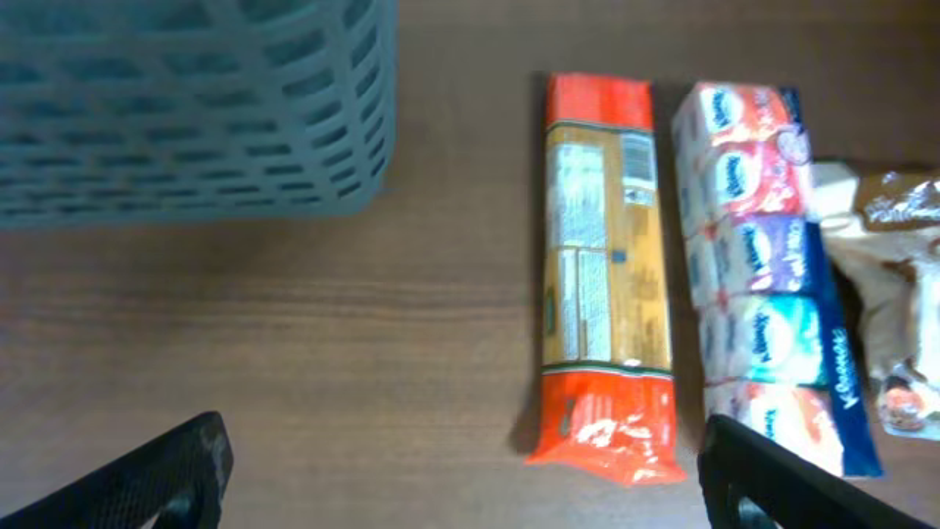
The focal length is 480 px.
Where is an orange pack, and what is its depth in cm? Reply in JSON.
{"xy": [608, 403], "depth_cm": 28.8}
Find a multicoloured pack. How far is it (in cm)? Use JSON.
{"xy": [779, 366], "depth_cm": 27.3}
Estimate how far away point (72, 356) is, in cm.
32.7
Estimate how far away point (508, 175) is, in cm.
37.9
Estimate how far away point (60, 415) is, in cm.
31.5
